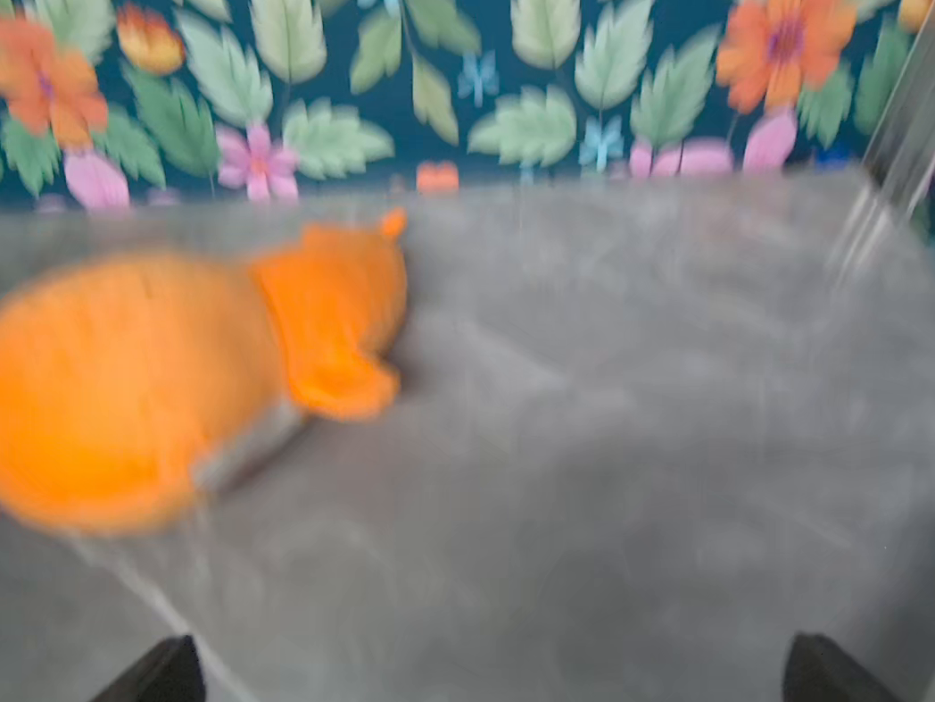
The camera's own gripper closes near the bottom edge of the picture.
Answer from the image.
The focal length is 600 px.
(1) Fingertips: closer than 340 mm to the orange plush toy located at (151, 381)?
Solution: Yep.
